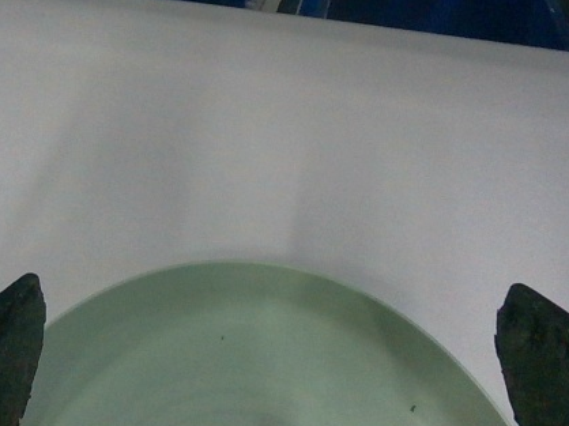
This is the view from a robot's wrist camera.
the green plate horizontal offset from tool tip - left 0.4 inches
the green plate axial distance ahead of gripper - 1.9 inches
